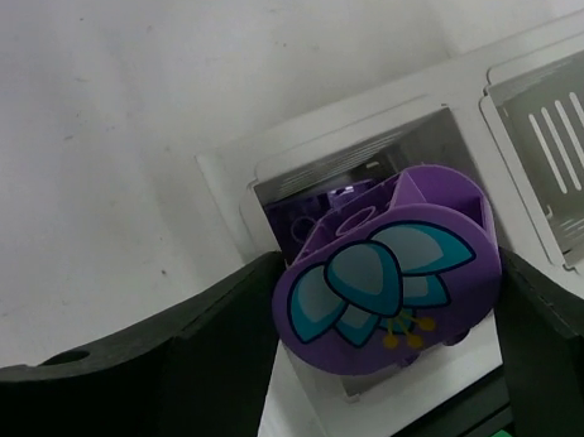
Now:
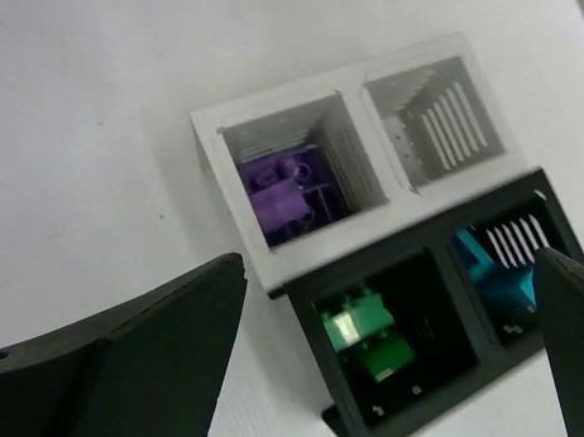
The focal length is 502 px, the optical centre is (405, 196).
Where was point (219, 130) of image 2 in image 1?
[250, 186]
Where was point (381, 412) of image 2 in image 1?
out of view
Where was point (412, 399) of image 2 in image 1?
out of view
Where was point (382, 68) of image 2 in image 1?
[510, 62]
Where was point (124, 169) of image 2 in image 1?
[106, 206]
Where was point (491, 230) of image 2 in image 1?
out of view
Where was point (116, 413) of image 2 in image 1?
on the gripper
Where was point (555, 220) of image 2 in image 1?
out of view
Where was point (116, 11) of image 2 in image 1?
out of view
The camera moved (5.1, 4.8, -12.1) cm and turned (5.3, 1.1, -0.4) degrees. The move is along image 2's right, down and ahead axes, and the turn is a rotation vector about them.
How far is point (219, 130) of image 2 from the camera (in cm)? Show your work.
Match in image 1: (250, 186)
Lens distortion: small
Without the rotation = (250, 186) rotated by (-5.3, -1.1, 0.4) degrees = (239, 231)
Parallax in y = 231 - 130 = 101 px
Pixels from centre = 231 - 196 = 35 px
Depth = (focal length * move down - pixels from centre * move ahead) / parallax = (502 * 4.8 - 35 * (-12.1)) / 101 = (2409.6 - (-423.5)) / 101 = 2833.1 / 101 = 28.1 cm
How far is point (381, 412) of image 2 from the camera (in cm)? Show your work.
Match in image 1: out of view, so can't triangulate
Depth ~ 28.4 cm
